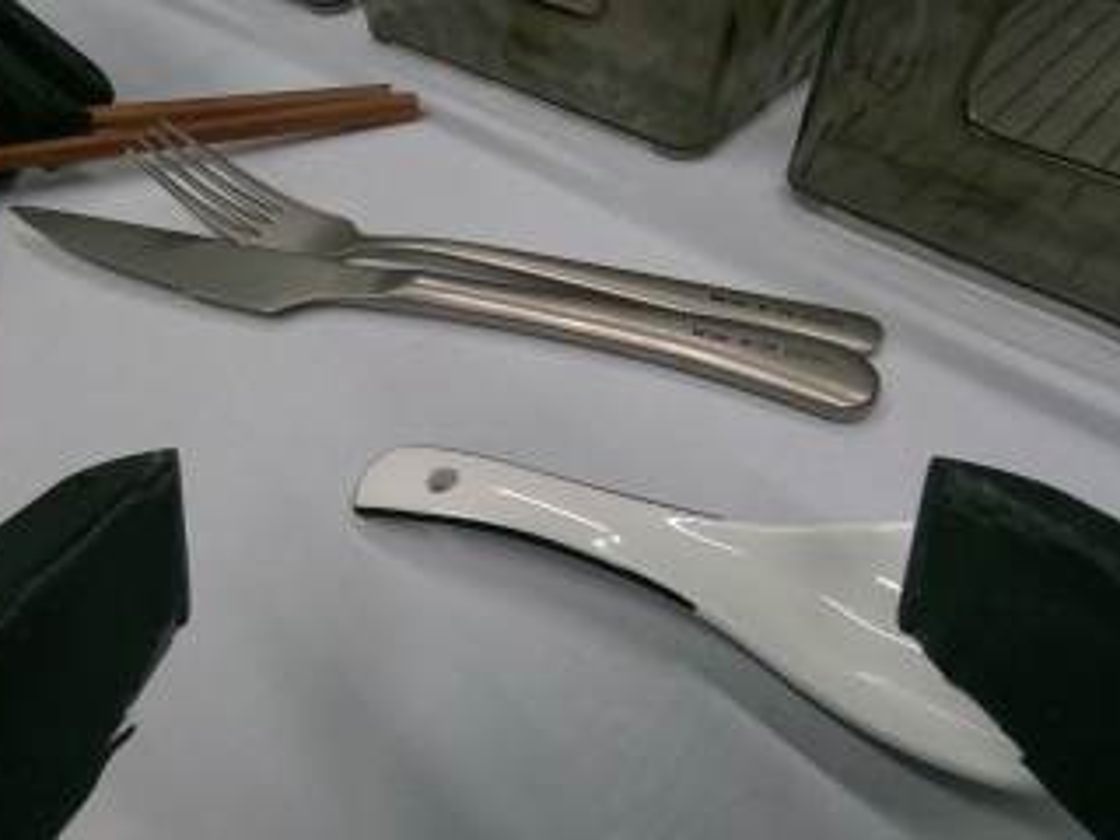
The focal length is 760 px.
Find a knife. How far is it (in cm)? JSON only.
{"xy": [792, 369], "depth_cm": 16.1}
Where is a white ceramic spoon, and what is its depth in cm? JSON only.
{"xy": [792, 586], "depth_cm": 13.1}
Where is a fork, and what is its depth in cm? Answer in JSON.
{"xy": [250, 215], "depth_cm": 21.3}
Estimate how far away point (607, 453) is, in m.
0.155
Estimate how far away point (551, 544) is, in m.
0.139
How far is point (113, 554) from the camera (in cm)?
6.9
